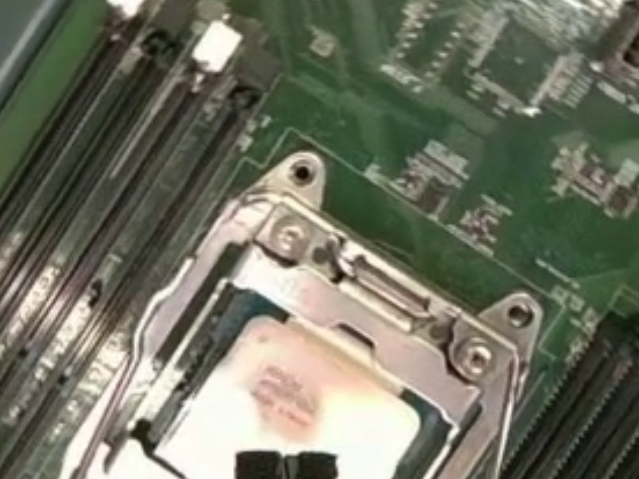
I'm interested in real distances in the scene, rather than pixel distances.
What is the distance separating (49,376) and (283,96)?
79mm

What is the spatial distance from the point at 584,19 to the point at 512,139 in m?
0.030

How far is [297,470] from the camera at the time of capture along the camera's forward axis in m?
0.154

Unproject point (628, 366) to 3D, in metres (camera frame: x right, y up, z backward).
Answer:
(0.065, -0.026, -0.205)

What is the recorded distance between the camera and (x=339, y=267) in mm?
197

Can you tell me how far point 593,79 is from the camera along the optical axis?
201 millimetres

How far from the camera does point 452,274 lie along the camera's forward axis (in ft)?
0.670

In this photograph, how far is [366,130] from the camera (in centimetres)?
19.9

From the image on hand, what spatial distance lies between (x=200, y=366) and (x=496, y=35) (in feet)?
0.313

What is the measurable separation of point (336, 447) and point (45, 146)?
0.089 metres

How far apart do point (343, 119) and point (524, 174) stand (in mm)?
41

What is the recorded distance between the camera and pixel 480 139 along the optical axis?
0.201m

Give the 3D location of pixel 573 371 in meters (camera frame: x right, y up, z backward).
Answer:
(0.054, -0.028, -0.206)

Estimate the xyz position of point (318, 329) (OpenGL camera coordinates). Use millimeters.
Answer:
(-1, -19, -197)

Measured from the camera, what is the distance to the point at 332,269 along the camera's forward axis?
19.8cm

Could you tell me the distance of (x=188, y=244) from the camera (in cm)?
19.8

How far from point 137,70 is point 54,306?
0.054 meters

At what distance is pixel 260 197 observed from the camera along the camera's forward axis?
0.194m
